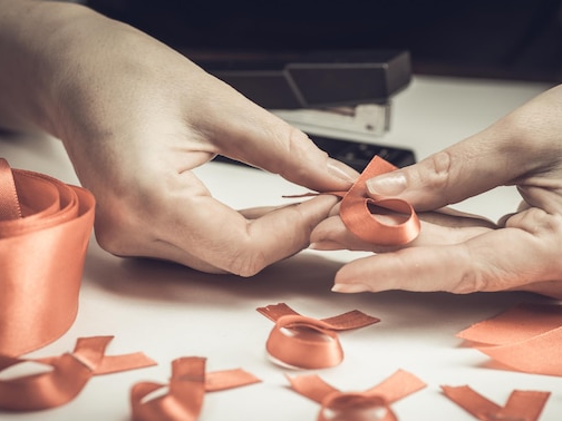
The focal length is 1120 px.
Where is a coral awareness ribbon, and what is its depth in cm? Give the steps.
Location: (358, 412)
Opposite edges: (296, 391), (425, 385)
Apparent span = sqrt((425 - 296)**2 + (391 - 385)**2) = 129 px
Actual span ~ 3.3 cm
Depth = focal length * actual span / apparent span = 1120 * 3.3 / 129 = 28.7 cm
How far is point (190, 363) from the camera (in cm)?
30.7
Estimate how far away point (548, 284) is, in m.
0.343
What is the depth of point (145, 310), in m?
0.337
